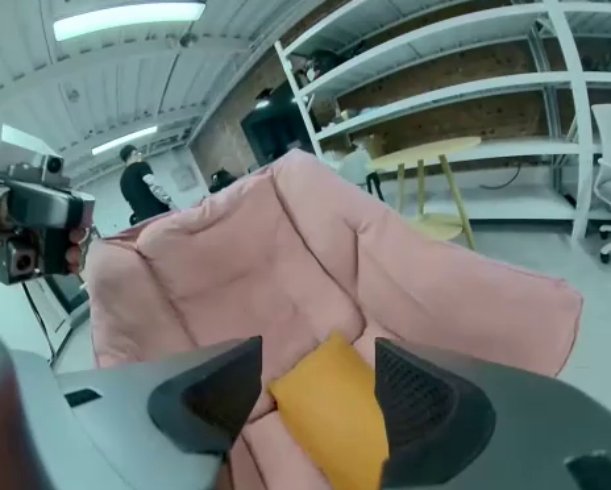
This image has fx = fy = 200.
nearest to cam (pixel 171,117|pixel 271,340):
Pixel 271,340
Euclidean distance pixel 207,295 to pixel 468,278:
20 inches
depth at pixel 246,331:
16 inches
d(pixel 353,112, pixel 246,331):
65 inches
lens-to-pixel 468,278 distance:
10 inches
distance pixel 171,117 to pixel 389,125:
157 inches
